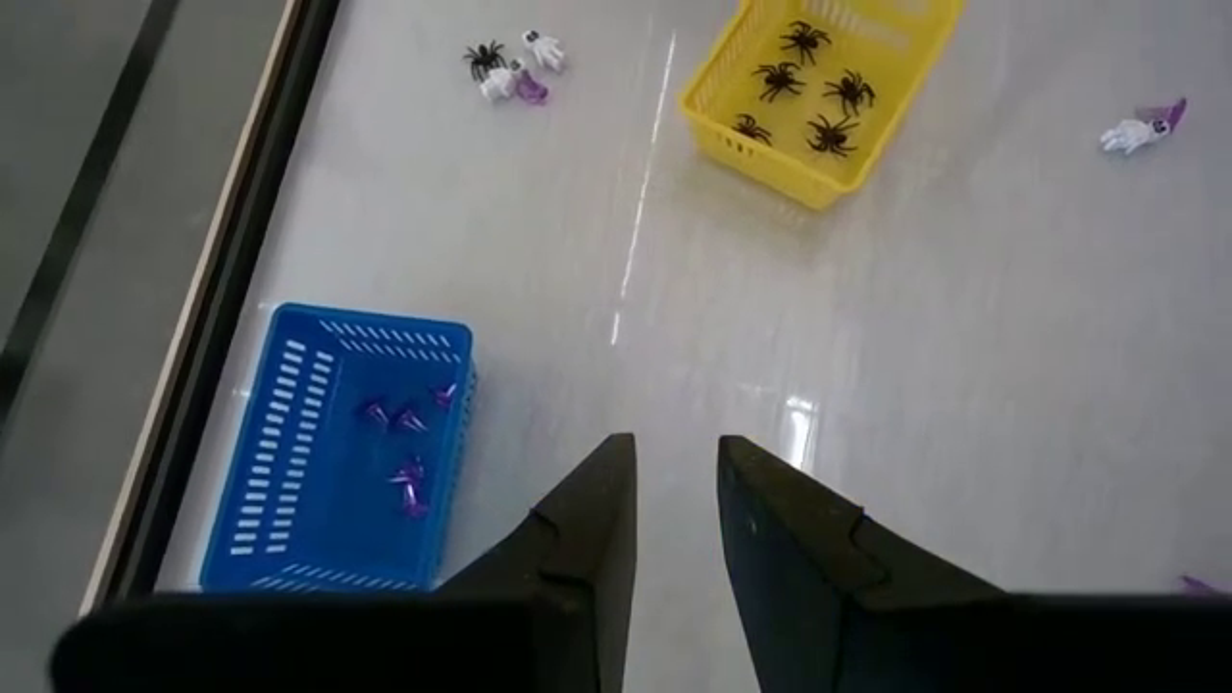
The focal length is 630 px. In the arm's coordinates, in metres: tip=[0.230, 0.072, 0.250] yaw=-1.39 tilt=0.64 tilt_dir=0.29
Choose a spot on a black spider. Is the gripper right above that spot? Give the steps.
Black spider: pixel (849, 89)
Going straight down, the gripper lands at: (678, 511)
Gap right in the picture ≈ 0.118 m
Gap up in the picture ≈ 0.266 m
Picture right, in the arm's axes = (cos(yaw), sin(yaw)) = (cos(-1.39), sin(-1.39)) = (0.180, -0.984)
Picture up, in the arm's axes = (-sin(yaw), cos(yaw)) = (0.984, 0.180)
Move = gap right × picture right + gap up × picture up = 0.118 × (0.180, -0.984) + 0.266 × (0.984, 0.180) = (0.283, -0.068) m
New position = tip + move = (0.230, 0.072) + (0.283, -0.068) = (0.513, 0.004) m
Length of the move = √(0.283² + (-0.068)²) = 0.291 m
Lined up (within 0.02 m)? 0.291 ≥ 0.02, so no
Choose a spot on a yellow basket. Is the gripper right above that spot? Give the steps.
Yellow basket: pixel (888, 31)
Going straight down, the gripper lands at: (678, 511)
Gap right in the picture ≈ 0.142 m
Gap up in the picture ≈ 0.297 m
Picture right, in the arm's axes = (cos(yaw), sin(yaw)) = (cos(-1.39), sin(-1.39)) = (0.180, -0.984)
Picture up, in the arm's axes = (-sin(yaw), cos(yaw)) = (0.984, 0.180)
Move = gap right × picture right + gap up × picture up = 0.142 × (0.180, -0.984) + 0.297 × (0.984, 0.180) = (0.318, -0.086) m
New position = tip + move = (0.230, 0.072) + (0.318, -0.086) = (0.548, -0.014) m
Length of the move = √(0.318² + (-0.086)²) = 0.329 m
Lined up (within 0.02 m)? 0.329 ≥ 0.02, so no
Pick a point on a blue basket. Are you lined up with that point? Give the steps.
Blue basket: pixel (318, 530)
Going straight down, the gripper lands at: (678, 511)
Gap right in the picture ≈ -0.208 m
Gap up in the picture ≈ -0.012 m
Picture right, in the arm's axes = (cos(yaw), sin(yaw)) = (cos(-1.39), sin(-1.39)) = (0.180, -0.984)
Picture up, in the arm's axes = (-sin(yaw), cos(yaw)) = (0.984, 0.180)
Move = gap right × picture right + gap up × picture up = -0.208 × (0.180, -0.984) + (-0.012) × (0.984, 0.180) = (-0.049, 0.203) m
New position = tip + move = (0.230, 0.072) + (-0.049, 0.203) = (0.181, 0.275) m
Length of the move = √((-0.049)² + 0.203²) = 0.209 m
Lined up (within 0.02 m)? 0.209 ≥ 0.02, so no
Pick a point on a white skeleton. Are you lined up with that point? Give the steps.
White skeleton: pixel (541, 45)
Going straight down, the gripper lands at: (678, 511)
Gap right in the picture ≈ -0.085 m
Gap up in the picture ≈ 0.305 m
Picture right, in the arm's axes = (cos(yaw), sin(yaw)) = (cos(-1.39), sin(-1.39)) = (0.180, -0.984)
Picture up, in the arm's axes = (-sin(yaw), cos(yaw)) = (0.984, 0.180)
Move = gap right × picture right + gap up × picture up = -0.085 × (0.180, -0.984) + 0.305 × (0.984, 0.180) = (0.285, 0.139) m
New position = tip + move = (0.230, 0.072) + (0.285, 0.139) = (0.515, 0.211) m
Length of the move = √(0.285² + 0.139²) = 0.317 m
Lined up (within 0.02 m)? 0.317 ≥ 0.02, so no
